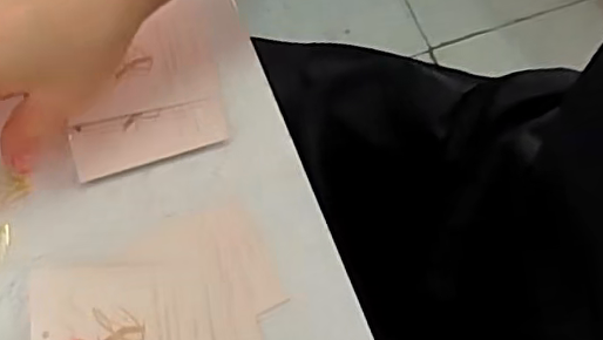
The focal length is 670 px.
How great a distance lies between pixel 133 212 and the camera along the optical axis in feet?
1.064

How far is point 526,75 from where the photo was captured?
58.3cm

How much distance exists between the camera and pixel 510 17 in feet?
4.194

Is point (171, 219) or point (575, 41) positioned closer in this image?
point (171, 219)

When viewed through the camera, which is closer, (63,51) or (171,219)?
(63,51)

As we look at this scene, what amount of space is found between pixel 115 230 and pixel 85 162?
0.130 feet

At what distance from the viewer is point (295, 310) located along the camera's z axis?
31.9cm

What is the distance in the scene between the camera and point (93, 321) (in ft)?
0.938

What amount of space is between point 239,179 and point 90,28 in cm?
10.5

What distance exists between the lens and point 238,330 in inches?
12.18

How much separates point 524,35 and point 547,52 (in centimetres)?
5.5

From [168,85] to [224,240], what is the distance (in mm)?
91

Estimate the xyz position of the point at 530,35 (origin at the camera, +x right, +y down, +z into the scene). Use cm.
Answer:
(41.5, -24.4, 129.7)

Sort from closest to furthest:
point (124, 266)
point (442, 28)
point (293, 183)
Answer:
point (124, 266) → point (293, 183) → point (442, 28)

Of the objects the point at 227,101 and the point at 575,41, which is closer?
the point at 227,101

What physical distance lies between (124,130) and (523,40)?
109.4 cm

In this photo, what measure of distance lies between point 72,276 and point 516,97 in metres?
0.387

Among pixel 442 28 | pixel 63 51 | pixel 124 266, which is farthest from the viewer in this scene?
pixel 442 28

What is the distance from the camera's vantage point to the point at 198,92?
351 millimetres

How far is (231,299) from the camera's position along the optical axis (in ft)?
1.027

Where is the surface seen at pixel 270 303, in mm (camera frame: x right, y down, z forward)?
(-15, 63, 317)

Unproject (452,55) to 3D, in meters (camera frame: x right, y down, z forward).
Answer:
(0.269, -0.205, 1.263)

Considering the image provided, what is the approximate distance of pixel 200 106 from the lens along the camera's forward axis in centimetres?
34.9
